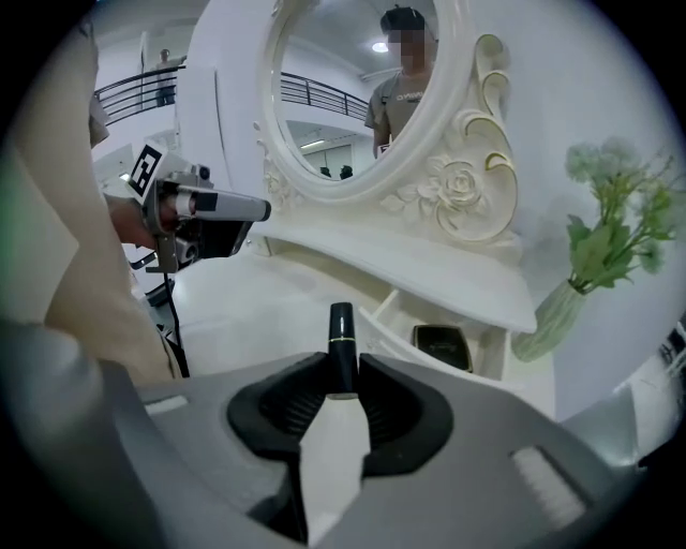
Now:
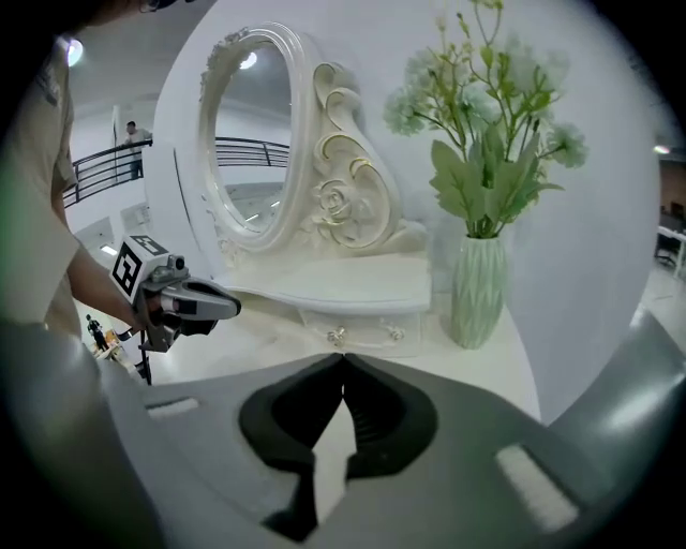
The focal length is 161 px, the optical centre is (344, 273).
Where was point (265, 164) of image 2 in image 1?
[307, 102]
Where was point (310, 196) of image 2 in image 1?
[424, 165]
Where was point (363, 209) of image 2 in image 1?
[483, 205]
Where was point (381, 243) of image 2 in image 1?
[484, 244]
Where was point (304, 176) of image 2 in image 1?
[429, 142]
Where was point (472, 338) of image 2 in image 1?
[531, 355]
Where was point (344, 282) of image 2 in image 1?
[461, 280]
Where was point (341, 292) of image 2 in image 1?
[466, 293]
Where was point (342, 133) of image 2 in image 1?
[493, 120]
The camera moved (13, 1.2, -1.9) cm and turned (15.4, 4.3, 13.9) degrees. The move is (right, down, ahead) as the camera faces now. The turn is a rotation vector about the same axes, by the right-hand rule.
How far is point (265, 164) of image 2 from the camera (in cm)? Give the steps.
In image 1: (307, 102)
Lens distortion: too large to triangulate
Estimated depth ≈ 366.2 cm
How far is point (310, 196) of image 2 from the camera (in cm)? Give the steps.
In image 1: (424, 165)
Lens distortion: too large to triangulate
Estimated depth ≈ 27.4 cm
